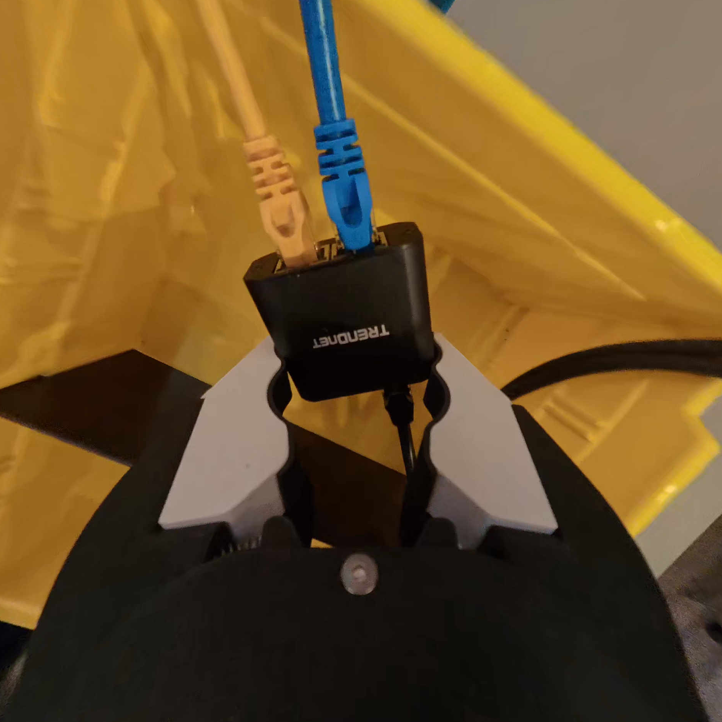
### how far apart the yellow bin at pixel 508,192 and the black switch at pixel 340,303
Approx. 5.8 cm

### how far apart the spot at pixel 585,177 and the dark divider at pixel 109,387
Approx. 18.1 cm

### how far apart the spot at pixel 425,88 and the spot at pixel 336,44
Approx. 2.1 cm

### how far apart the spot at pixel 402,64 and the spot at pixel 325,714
Approx. 11.1 cm

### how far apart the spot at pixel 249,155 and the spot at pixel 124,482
Approx. 8.3 cm

